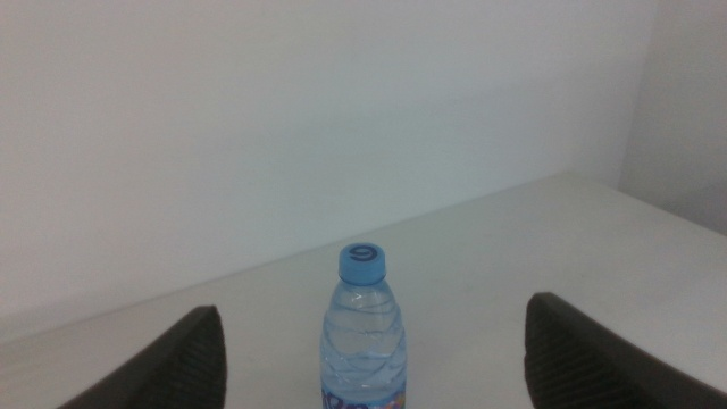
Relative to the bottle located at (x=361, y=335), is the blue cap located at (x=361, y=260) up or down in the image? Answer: up
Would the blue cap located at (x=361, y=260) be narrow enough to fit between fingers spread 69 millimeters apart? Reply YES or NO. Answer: YES.
